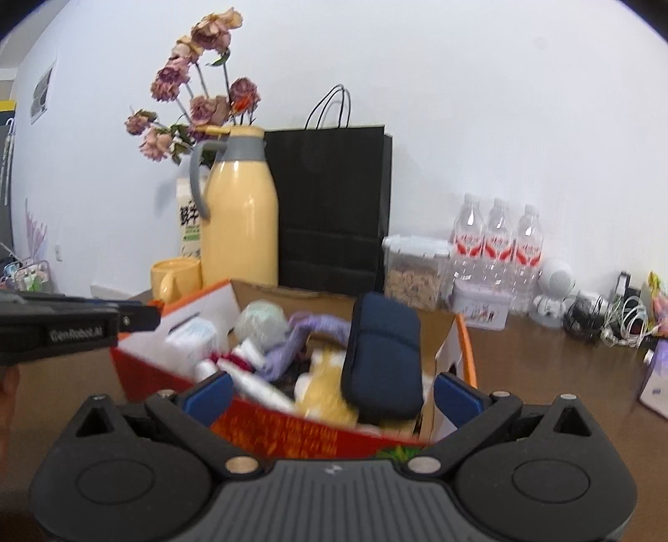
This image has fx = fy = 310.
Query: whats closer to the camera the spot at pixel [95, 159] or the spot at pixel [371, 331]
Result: spot at pixel [371, 331]
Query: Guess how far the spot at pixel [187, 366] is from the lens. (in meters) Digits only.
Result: 0.271
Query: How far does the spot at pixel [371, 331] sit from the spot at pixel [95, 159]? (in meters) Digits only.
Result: 1.285
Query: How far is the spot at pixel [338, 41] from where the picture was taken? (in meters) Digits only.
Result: 0.521
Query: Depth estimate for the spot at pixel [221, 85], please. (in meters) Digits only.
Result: 0.633
